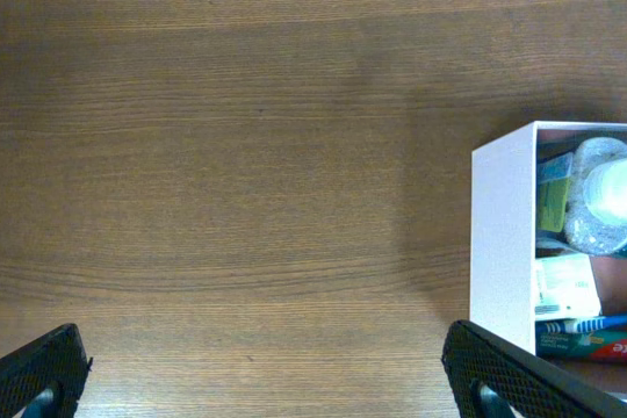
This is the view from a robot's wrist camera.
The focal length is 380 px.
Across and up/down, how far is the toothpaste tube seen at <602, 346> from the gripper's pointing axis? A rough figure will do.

Move 0.29 meters right and 0.18 meters down.

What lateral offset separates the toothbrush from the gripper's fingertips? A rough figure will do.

Probably 0.27 meters right.

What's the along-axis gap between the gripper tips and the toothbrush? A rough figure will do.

That'd be 0.18 meters.

